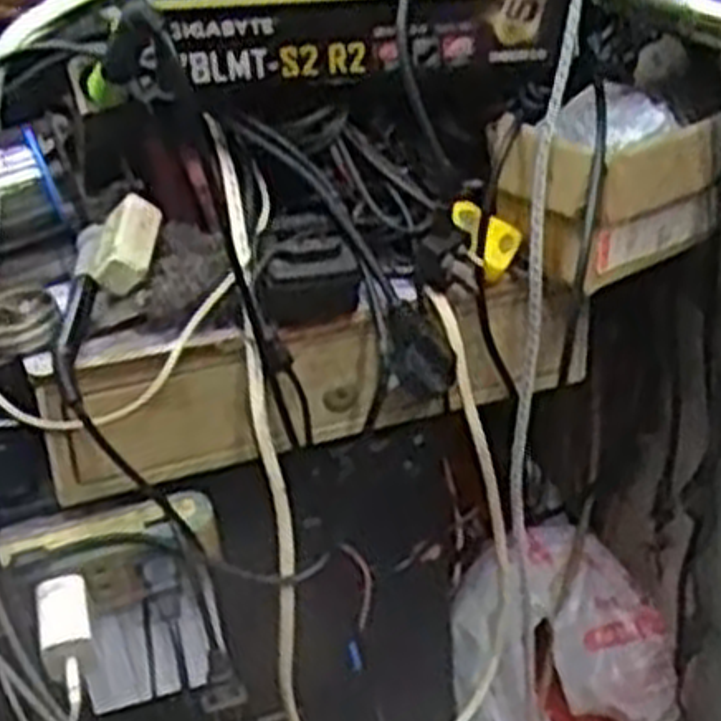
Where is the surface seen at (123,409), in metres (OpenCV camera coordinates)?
(-0.128, 0.026, 0.721)

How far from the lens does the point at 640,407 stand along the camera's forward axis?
1.03 metres

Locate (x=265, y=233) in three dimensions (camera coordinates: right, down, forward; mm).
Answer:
(-52, -70, 730)

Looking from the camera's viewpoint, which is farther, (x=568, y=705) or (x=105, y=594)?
(x=568, y=705)

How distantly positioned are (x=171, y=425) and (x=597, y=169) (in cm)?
27.7

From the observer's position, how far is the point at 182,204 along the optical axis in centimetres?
81.0

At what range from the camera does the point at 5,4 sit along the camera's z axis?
0.84m

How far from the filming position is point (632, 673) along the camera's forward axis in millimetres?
1041

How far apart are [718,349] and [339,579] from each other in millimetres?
297

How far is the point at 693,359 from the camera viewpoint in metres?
0.94

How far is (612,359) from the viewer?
99.9 centimetres

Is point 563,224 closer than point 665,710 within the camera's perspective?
Yes

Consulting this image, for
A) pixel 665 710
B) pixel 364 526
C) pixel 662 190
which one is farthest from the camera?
pixel 665 710

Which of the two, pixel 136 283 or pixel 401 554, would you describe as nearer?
pixel 136 283

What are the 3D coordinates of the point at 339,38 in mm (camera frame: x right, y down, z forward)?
(-11, -173, 701)

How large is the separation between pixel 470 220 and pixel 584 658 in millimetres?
471

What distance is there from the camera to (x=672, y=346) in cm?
97.8

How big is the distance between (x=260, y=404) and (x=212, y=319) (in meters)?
0.05

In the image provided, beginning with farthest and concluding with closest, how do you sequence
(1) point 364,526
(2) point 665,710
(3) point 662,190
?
(2) point 665,710 → (1) point 364,526 → (3) point 662,190

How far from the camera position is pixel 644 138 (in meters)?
0.72

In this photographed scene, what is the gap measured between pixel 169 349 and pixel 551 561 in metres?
0.49

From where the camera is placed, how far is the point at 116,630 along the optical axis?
83.3 cm

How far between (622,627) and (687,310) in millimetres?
281
